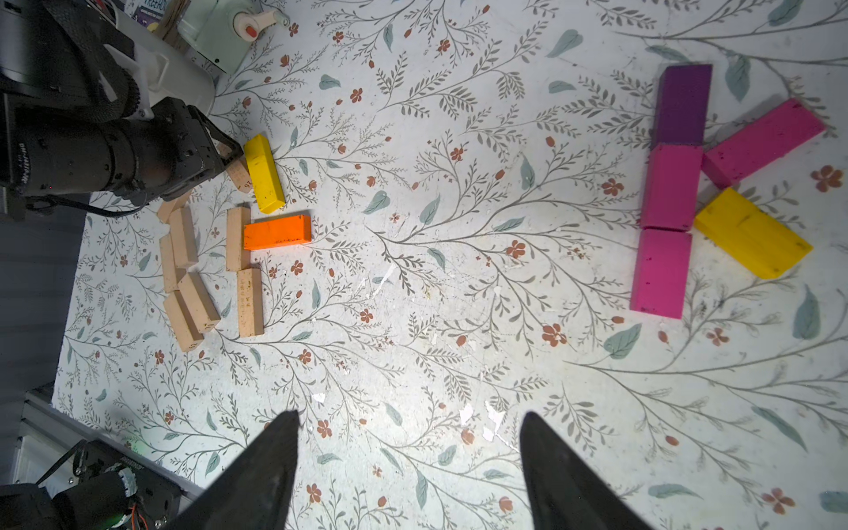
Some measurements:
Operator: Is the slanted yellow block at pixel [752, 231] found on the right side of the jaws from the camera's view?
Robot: Yes
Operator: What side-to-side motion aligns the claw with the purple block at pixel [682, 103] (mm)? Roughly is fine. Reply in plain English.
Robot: 209 mm right to line up with the purple block at pixel [682, 103].
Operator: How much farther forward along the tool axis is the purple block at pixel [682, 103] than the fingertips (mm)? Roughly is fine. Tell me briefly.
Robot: About 196 mm along the axis.
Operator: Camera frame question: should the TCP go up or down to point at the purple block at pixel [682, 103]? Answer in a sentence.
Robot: Shift up, then it points at the purple block at pixel [682, 103].
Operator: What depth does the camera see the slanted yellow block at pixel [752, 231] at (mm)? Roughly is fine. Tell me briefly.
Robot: 210 mm.
